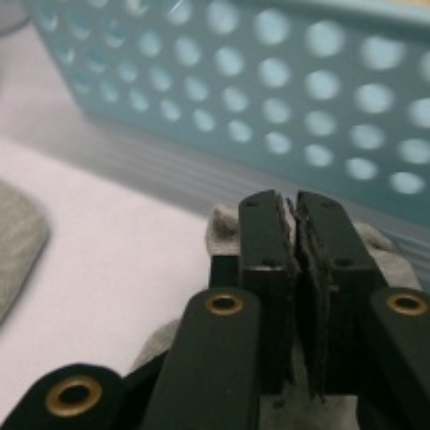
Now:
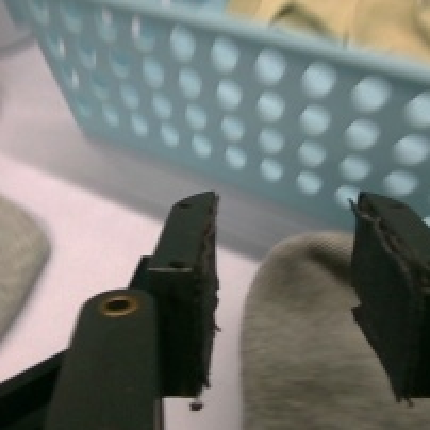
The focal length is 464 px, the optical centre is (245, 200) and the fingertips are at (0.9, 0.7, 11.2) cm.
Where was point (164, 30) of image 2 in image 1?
out of view
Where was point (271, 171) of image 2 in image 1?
[277, 144]
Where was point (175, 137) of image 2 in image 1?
[176, 112]
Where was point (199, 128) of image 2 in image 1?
[199, 101]
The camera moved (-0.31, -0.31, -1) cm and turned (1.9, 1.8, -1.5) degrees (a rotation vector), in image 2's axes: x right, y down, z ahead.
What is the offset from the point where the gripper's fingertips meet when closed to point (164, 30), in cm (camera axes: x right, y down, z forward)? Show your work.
Same point in image 1: out of view, so can't triangulate
Depth ≈ 14.3 cm
Right of the camera = (x - centre x) × depth / focal length = (164 - 245) × 14.3 / 464 = -2.5 cm
Down from the camera = (y - centre y) × depth / focal length = (30 - 200) × 14.3 / 464 = -5.2 cm
Offset = (right, down, depth) - fingertips = (-2.5, -5.2, 14.3) - (0.9, 0.7, 11.2) = (-3.4, -5.9, 3.1) cm
If I closed now, would that point be between the fingertips? no
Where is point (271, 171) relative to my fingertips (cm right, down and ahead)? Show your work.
Same point in image 1: (277, 144)
Lens distortion: small
With the camera's turn undone = (277, 144) rotated by (-1.9, -1.8, 1.5) degrees = (264, 160)
Parallax in y = 160 - 171 = -11 px
Pixels from centre = 160 - 200 = -40 px
Depth = (focal length × move down - pixels from centre × move ahead) / parallax = (464 × (-0.31) - (-40) × (-1)) / (-11) = (-143.84 - 40) / (-11) = -183.84 / (-11) = 16.7 cm
Right of the camera = (x - centre x) × depth / focal length = (271 - 245) × 16.7 / 464 = 0.9 cm
Down from the camera = (y - centre y) × depth / focal length = (171 - 200) × 16.7 / 464 = -1.0 cm
Offset = (right, down, depth) - fingertips = (0.9, -1.0, 16.7) - (0.9, 0.7, 11.2) = (0.0, -1.7, 5.5) cm
If I closed now, would that point be between the fingertips? no
